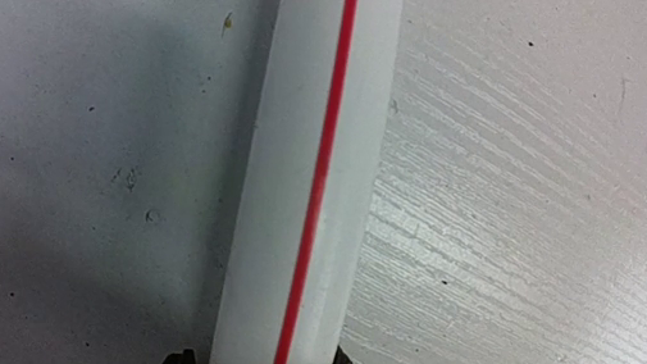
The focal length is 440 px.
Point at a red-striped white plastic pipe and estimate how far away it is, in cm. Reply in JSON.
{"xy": [327, 86], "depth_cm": 8.9}
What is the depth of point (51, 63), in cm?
9.8
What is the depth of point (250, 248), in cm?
8.9
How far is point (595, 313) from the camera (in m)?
0.095
